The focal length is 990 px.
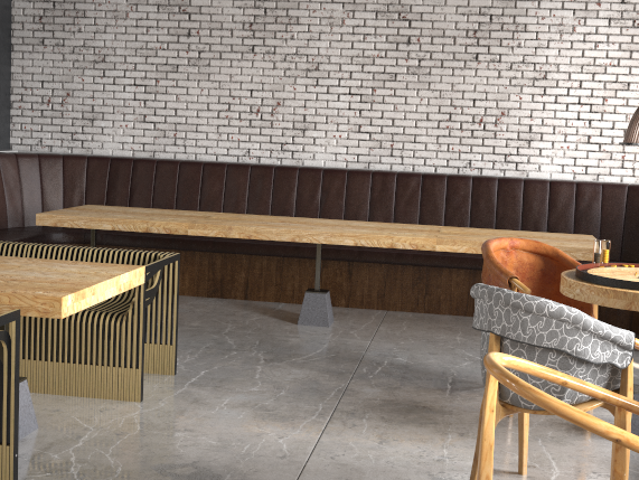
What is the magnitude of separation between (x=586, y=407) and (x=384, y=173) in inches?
200

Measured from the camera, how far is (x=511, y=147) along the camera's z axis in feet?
29.4

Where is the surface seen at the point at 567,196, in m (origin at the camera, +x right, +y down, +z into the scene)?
(2.12, -0.37, 8.44)

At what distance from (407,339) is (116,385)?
2550 mm

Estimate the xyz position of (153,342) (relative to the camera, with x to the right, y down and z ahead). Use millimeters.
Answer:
(-972, 604, 5842)

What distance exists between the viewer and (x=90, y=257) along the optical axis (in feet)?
19.0

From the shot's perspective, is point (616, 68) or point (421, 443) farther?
point (616, 68)

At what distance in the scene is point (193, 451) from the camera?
4.51 m

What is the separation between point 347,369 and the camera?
618 centimetres

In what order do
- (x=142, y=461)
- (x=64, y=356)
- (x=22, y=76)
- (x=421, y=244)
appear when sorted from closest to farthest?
(x=142, y=461) → (x=64, y=356) → (x=421, y=244) → (x=22, y=76)

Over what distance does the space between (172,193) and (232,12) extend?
1786 millimetres

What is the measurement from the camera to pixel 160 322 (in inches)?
229

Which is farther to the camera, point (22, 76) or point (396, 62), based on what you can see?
point (22, 76)

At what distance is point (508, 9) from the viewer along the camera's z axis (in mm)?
8834

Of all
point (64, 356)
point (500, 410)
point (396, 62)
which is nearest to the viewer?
point (500, 410)

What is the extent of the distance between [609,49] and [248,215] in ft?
11.6

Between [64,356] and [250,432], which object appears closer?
[250,432]

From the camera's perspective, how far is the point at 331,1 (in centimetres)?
908

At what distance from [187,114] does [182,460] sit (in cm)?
549

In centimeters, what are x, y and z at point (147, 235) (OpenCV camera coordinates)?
(-148, -4, 855)

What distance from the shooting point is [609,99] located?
877 cm

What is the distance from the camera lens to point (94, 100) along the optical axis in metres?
9.53

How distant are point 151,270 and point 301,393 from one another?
3.59ft
